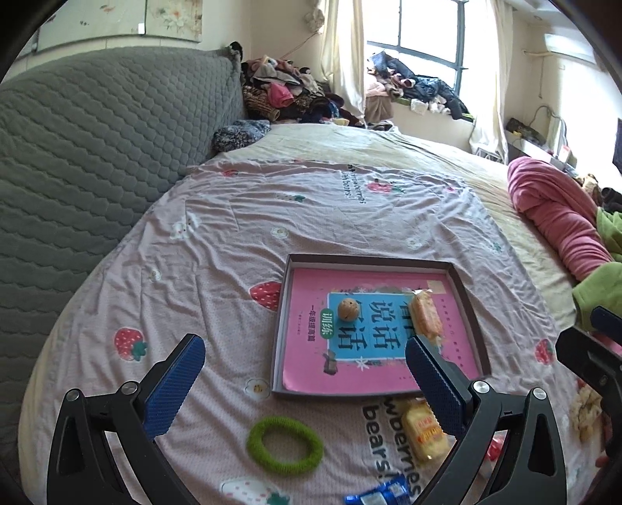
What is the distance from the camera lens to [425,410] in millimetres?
219

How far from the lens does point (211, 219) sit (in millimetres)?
502

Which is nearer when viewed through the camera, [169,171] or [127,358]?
[127,358]

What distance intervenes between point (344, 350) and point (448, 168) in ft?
3.182

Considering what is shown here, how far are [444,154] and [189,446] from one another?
145.8 cm

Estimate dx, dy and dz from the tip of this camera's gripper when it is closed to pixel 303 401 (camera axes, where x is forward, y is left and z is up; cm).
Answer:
(12.0, 0.5, -12.5)

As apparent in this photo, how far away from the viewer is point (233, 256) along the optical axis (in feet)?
1.387

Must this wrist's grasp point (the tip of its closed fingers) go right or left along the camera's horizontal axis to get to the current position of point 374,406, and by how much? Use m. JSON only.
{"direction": "right", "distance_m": 0.083}

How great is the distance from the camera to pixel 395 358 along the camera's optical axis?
0.292 m

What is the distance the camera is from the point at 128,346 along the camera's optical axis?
27.0 cm

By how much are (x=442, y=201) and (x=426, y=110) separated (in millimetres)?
2223

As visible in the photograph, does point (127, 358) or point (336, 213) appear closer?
point (127, 358)

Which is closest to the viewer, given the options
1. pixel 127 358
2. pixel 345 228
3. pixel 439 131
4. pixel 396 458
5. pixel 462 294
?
pixel 396 458

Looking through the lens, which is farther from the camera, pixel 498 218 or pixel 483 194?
pixel 483 194

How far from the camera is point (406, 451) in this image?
0.656 feet

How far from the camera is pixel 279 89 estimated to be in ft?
4.201

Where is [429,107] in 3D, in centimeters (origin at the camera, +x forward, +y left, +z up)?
(192.3, -132.3, 171.1)

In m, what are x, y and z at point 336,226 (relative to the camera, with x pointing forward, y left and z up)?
(0.483, -0.059, 0.080)

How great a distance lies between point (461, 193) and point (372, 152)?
1.434 feet

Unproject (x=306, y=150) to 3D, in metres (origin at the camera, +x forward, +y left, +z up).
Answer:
(0.897, 0.001, 0.464)

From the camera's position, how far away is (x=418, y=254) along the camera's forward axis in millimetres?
429

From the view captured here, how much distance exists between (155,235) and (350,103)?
6.739ft

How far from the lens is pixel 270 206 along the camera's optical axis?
536mm

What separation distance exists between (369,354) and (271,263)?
22.3 centimetres

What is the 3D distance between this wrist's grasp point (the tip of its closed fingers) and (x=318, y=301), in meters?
0.233

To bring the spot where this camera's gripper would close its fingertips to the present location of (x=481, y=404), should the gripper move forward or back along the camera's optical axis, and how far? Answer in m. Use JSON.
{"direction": "back", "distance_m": 0.078}

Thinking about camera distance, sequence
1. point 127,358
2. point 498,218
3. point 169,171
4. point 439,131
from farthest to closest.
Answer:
point 439,131 > point 169,171 > point 498,218 > point 127,358
